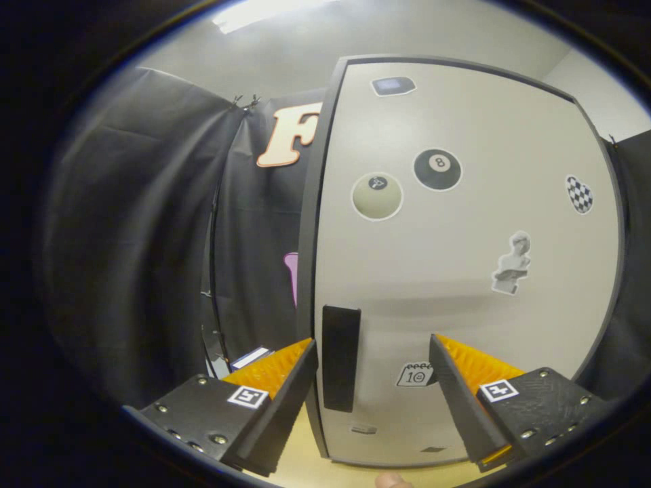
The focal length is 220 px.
### Find the depth of the point at (420, 301).
Options: 292 mm | 168 mm
168 mm

### the depth at the point at (472, 379)?
Options: 9 mm | 34 mm | 17 mm | 68 mm
68 mm

### Work out how far the point at (460, 362) is from the camera's viewpoint.
Options: 88 mm | 49 mm
88 mm

### distance from camera to the point at (489, 215)?
Options: 68 mm | 149 mm | 31 mm
149 mm

### how much further back is the point at (287, 290) compared to the point at (369, 385)
Options: 253 mm | 501 mm
501 mm

### The point at (392, 265) is how far from the camera?
Options: 179 mm | 330 mm
179 mm

